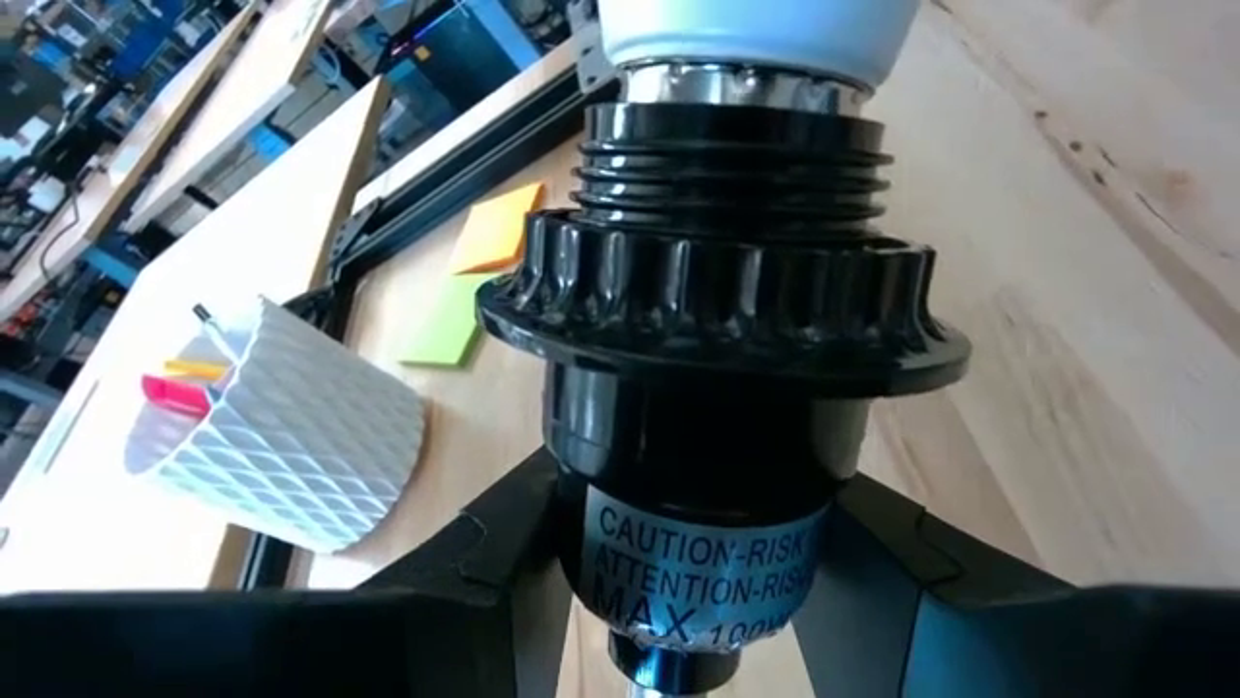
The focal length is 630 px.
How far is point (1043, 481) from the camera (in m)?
0.205
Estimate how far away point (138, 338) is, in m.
1.034
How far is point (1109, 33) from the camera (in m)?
0.283
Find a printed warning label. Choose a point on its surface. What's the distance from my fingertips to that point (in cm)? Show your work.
Where the fingertips would meet: pixel (682, 464), depth ≈ 11.0 cm
Printed warning label: pixel (677, 571), depth ≈ 7.2 cm
Forward = object depth − fingertip depth = 7.2 − 11.0 = -3.8 cm
Right of the fingertips ≈ -0.4 cm
Down from the fingertips ≈ 0.6 cm
Distance = √(forward² + right² + down²) = √((-3.8)² + (-0.4)² + 0.6²) = 3.9 cm
